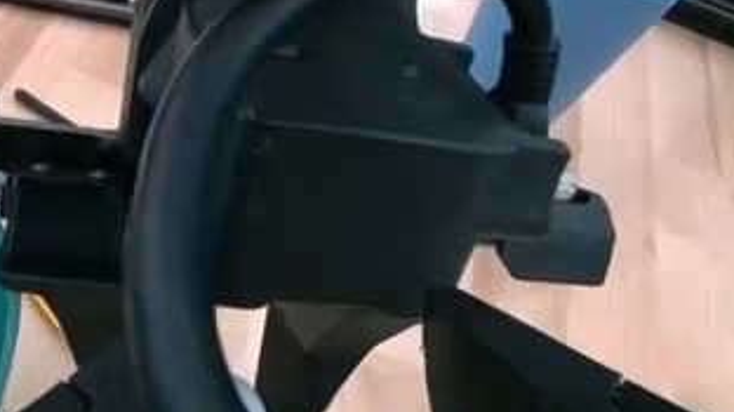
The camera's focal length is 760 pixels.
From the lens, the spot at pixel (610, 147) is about 48 centimeters away.
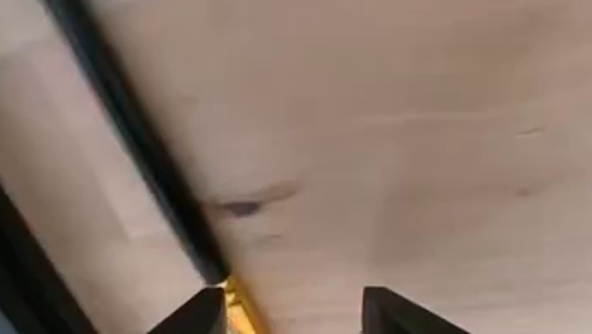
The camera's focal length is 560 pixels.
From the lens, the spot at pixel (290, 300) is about 13 centimeters away.
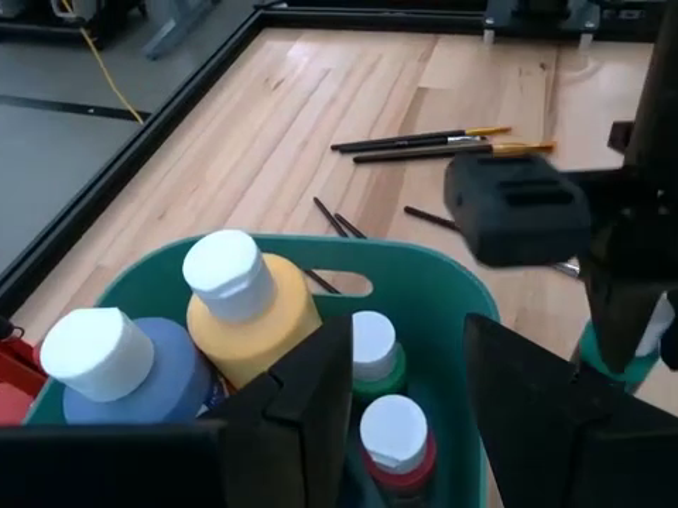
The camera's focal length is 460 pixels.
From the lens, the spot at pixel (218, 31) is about 253 centimeters away.
